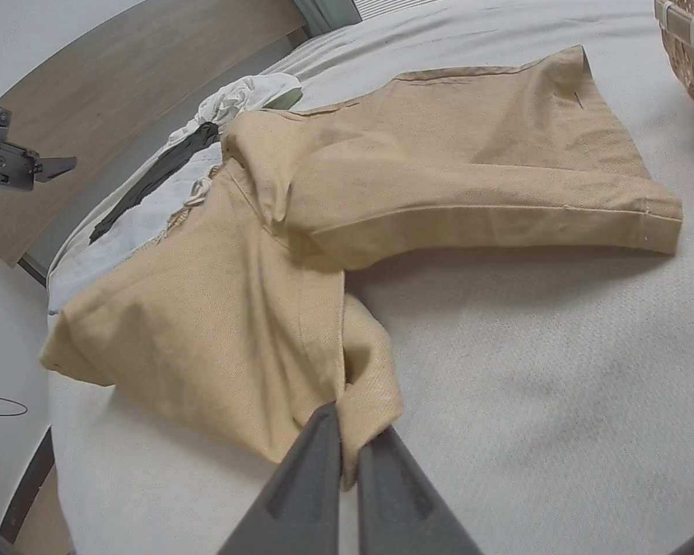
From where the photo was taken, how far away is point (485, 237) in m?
0.12

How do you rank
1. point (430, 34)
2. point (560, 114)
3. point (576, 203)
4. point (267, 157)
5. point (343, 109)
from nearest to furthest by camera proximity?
point (576, 203)
point (560, 114)
point (267, 157)
point (343, 109)
point (430, 34)

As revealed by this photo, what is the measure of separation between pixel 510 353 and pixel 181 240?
0.17 metres

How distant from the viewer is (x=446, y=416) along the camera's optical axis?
10.9cm

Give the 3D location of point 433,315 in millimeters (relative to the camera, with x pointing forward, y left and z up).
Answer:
(138, -40, -18)

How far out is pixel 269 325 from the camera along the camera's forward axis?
5.31 inches

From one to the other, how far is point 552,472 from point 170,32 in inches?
51.84

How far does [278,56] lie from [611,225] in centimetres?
147.0

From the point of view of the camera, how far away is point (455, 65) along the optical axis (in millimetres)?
300

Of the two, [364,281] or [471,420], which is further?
[364,281]

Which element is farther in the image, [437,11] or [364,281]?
[437,11]

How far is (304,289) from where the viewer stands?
0.454ft

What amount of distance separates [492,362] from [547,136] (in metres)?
0.15

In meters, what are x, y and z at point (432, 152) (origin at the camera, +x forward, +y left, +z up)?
(0.192, -0.059, 0.085)

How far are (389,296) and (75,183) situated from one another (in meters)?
1.02

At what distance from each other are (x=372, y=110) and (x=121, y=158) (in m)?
0.93

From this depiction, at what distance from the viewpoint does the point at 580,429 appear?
0.08 m

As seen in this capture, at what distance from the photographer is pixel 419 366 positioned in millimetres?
126

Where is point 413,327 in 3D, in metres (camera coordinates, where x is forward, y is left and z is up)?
(0.139, -0.031, -0.024)

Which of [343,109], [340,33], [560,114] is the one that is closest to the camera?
[560,114]

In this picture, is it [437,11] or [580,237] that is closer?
[580,237]

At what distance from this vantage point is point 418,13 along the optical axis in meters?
0.68

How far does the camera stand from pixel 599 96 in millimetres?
164
